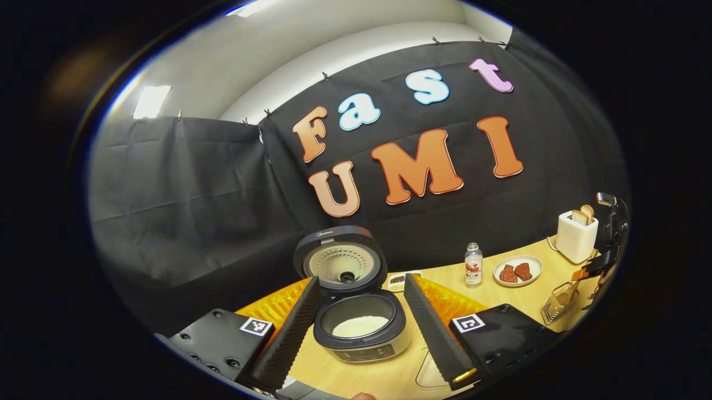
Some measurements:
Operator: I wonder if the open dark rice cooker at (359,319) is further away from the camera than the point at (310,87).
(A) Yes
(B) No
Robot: B
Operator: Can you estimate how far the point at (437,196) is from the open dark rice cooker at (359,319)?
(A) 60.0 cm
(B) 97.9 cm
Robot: A
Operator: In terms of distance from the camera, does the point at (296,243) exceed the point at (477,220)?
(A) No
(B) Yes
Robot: B
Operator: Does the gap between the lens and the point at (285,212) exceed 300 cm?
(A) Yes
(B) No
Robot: B
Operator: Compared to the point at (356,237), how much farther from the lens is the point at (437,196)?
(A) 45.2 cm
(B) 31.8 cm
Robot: B
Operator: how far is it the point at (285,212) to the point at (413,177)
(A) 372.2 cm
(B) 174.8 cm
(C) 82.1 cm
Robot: C
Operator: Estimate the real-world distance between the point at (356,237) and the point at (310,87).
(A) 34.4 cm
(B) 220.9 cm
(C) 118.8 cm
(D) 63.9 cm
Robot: C
